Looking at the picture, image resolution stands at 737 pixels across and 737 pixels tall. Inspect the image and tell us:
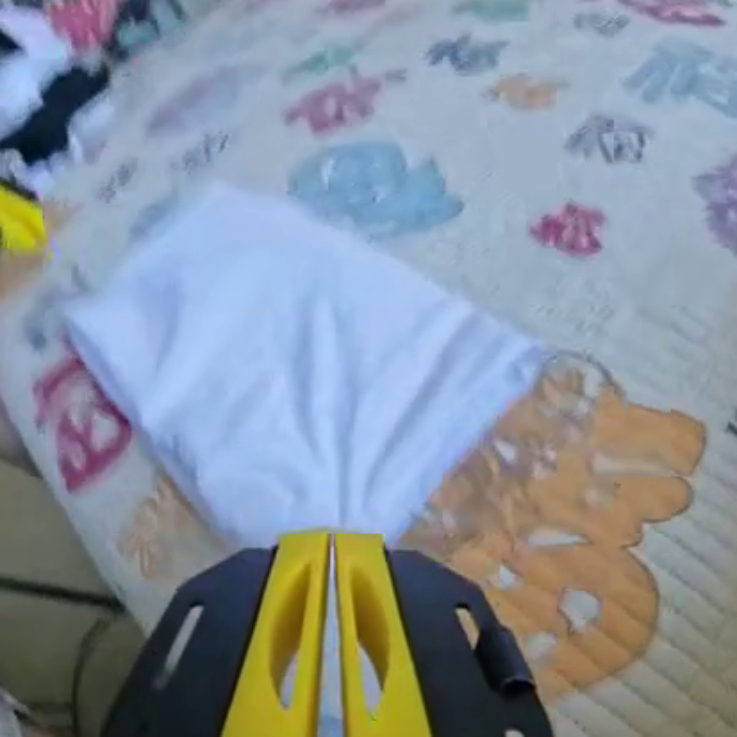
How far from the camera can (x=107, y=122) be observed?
0.744m

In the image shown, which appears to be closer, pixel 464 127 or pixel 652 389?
pixel 652 389

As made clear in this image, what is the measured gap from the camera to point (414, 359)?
29.0 cm

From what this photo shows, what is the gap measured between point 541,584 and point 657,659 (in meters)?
0.064

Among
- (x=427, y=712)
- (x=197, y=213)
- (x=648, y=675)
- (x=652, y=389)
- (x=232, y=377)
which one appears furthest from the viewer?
(x=197, y=213)

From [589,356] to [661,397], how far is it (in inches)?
1.71

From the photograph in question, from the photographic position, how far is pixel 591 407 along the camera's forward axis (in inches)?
9.78

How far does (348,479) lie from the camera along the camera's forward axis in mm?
261

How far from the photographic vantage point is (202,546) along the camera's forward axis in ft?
0.899

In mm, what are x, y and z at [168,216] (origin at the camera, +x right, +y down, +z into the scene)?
(-186, -156, 472)

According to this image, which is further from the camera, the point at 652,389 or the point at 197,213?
the point at 197,213

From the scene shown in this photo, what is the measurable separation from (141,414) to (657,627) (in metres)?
0.342

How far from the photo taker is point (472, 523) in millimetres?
232

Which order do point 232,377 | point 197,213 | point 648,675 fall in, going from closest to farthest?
1. point 648,675
2. point 232,377
3. point 197,213

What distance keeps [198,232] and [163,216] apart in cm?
7.8

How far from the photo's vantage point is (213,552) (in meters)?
0.269

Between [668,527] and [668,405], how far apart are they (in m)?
0.064

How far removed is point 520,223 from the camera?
0.331 meters

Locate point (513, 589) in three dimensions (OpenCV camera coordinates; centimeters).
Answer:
(6.8, 9.6, 20.9)

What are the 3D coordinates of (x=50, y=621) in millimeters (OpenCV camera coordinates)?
(-732, 523, 895)

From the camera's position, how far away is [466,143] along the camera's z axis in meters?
0.394

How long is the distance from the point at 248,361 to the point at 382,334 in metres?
0.089

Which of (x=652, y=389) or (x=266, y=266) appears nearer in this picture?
(x=652, y=389)
